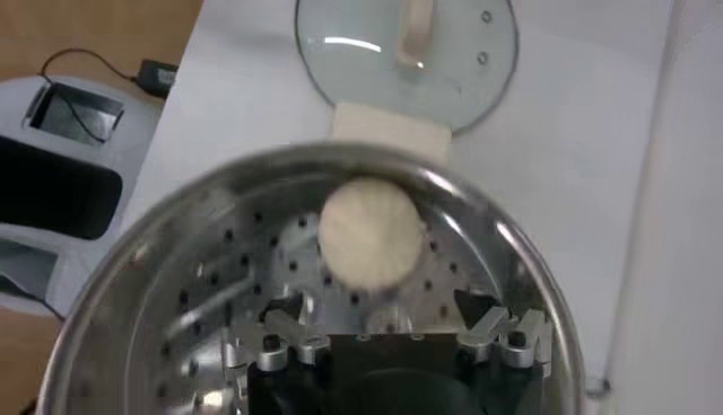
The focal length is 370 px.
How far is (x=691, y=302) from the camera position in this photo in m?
0.382

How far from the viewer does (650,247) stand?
1.468 ft

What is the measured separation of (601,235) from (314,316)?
1.272ft

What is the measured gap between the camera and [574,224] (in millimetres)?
462

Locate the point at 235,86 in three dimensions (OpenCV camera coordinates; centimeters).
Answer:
(-15.3, -15.2, 44.0)

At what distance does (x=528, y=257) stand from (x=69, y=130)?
1116mm

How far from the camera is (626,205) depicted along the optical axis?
1.551 ft

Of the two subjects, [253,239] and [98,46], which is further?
[98,46]

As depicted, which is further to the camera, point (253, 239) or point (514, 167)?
point (514, 167)

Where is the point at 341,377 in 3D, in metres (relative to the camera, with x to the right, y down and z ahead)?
(-0.009, 0.061, 0.139)

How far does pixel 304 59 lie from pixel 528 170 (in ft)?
1.007

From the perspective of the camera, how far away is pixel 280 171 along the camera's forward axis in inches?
9.39

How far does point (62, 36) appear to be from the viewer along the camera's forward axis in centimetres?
115.0

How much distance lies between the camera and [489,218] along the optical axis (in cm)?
22.5

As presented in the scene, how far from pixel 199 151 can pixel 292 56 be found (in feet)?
0.517

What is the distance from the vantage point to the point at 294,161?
0.726ft

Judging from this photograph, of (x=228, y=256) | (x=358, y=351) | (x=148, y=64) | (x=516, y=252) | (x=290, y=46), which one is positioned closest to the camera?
(x=358, y=351)

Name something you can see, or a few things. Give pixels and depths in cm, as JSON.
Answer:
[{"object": "bun", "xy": [371, 234], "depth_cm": 24.4}]
